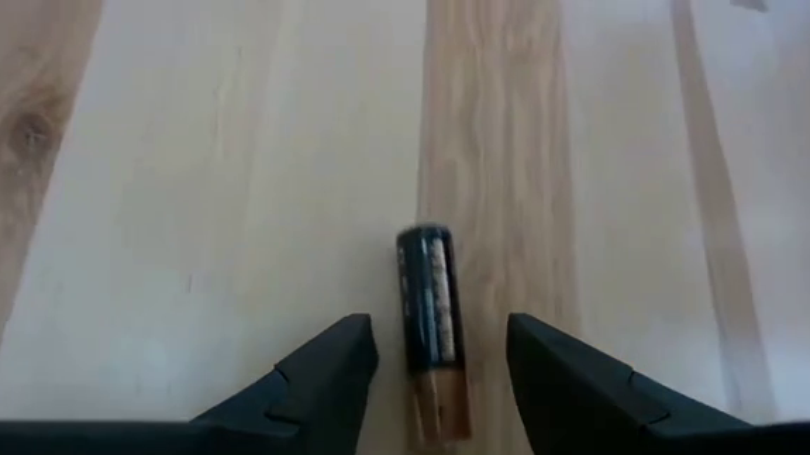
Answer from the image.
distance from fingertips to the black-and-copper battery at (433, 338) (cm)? 1.1 centimeters.
